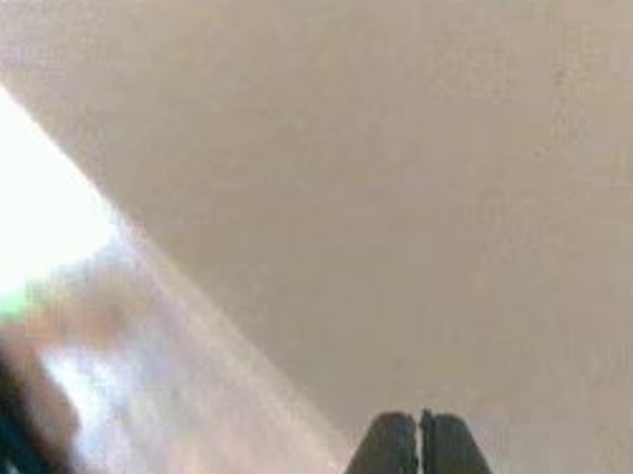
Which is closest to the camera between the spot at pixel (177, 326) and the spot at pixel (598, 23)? spot at pixel (598, 23)
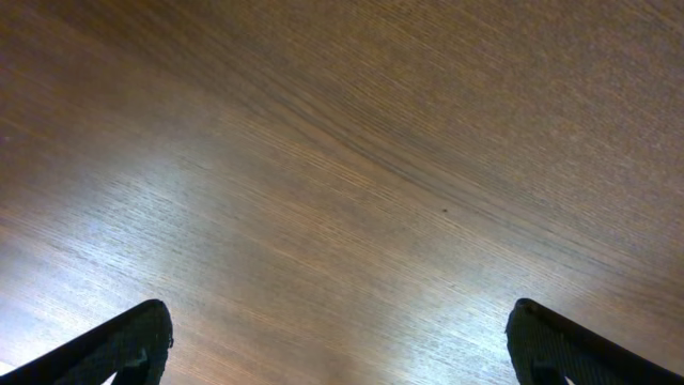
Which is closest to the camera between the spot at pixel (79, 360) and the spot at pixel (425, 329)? spot at pixel (79, 360)
